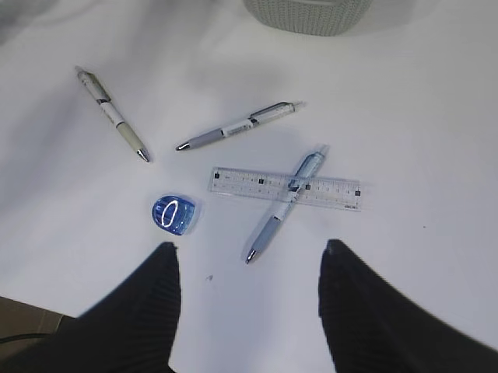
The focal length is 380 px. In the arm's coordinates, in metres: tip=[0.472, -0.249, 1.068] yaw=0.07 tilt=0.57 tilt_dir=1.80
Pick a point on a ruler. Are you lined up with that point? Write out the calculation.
Ruler: pixel (322, 192)
Going straight down, the gripper lands at: (268, 231)
Error right in the picture ~ 0.056 m
Error up in the picture ~ 0.039 m
Picture right, in the arm's axes = (cos(yaw), sin(yaw)) = (cos(0.07), sin(0.07)) = (0.998, 0.070)
Picture up, in the arm's axes = (-sin(yaw), cos(yaw)) = (-0.070, 0.998)
Move = error right * picture right + error up * picture up = 0.056 * (0.998, 0.070) + 0.039 * (-0.070, 0.998) = (0.053, 0.043) m
New position = tip + move = (0.472, -0.249) + (0.053, 0.043) = (0.525, -0.206) m
Length of the move = sqrt(0.053**2 + 0.043**2) = 0.068 m
Lined up (within 0.02 m)? 0.068 >= 0.02, so no
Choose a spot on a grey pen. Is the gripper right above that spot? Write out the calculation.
Grey pen: pixel (87, 78)
Going straight down, the gripper lands at: (268, 231)
Error right in the picture ~ -0.208 m
Error up in the picture ~ 0.176 m
Picture right, in the arm's axes = (cos(yaw), sin(yaw)) = (cos(0.07), sin(0.07)) = (0.998, 0.070)
Picture up, in the arm's axes = (-sin(yaw), cos(yaw)) = (-0.070, 0.998)
Move = error right * picture right + error up * picture up = -0.208 * (0.998, 0.070) + 0.176 * (-0.070, 0.998) = (-0.220, 0.161) m
New position = tip + move = (0.472, -0.249) + (-0.220, 0.161) = (0.252, -0.088) m
Length of the move = sqrt((-0.220)**2 + 0.161**2) = 0.273 m
Lined up (within 0.02 m)? 0.273 >= 0.02, so no
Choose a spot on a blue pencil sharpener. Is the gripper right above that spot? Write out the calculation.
Blue pencil sharpener: pixel (172, 210)
Going straight down, the gripper lands at: (268, 231)
Error right in the picture ~ -0.099 m
Error up in the picture ~ 0.022 m
Picture right, in the arm's axes = (cos(yaw), sin(yaw)) = (cos(0.07), sin(0.07)) = (0.998, 0.070)
Picture up, in the arm's axes = (-sin(yaw), cos(yaw)) = (-0.070, 0.998)
Move = error right * picture right + error up * picture up = -0.099 * (0.998, 0.070) + 0.022 * (-0.070, 0.998) = (-0.100, 0.015) m
New position = tip + move = (0.472, -0.249) + (-0.100, 0.015) = (0.372, -0.234) m
Length of the move = sqrt((-0.100)**2 + 0.015**2) = 0.101 m
Lined up (within 0.02 m)? 0.101 >= 0.02, so no
